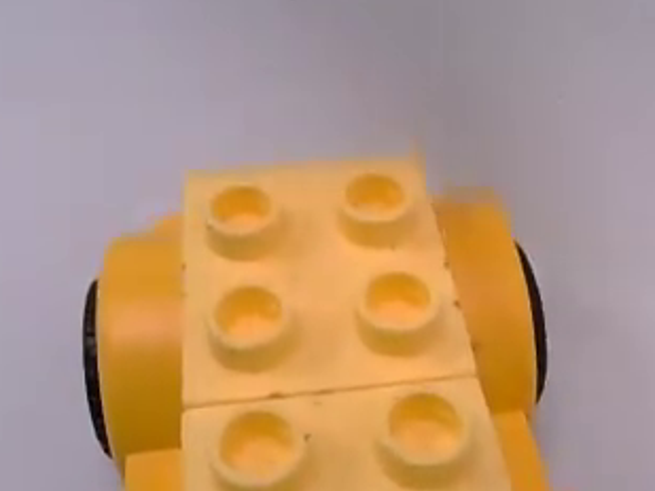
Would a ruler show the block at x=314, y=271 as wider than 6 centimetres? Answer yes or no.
no
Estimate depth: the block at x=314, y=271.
about 9.4 centimetres
